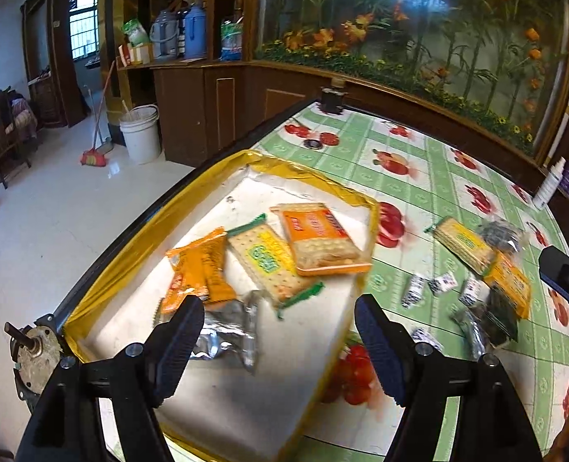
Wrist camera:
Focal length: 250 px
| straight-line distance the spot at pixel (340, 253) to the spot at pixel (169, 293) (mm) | 145 |
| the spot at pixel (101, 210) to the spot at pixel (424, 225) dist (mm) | 1690 |
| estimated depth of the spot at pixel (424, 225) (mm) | 319 |
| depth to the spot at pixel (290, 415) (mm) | 153 |
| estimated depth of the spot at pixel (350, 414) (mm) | 156 |
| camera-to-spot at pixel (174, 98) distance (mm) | 1323 |
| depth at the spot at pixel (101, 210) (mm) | 1311 |
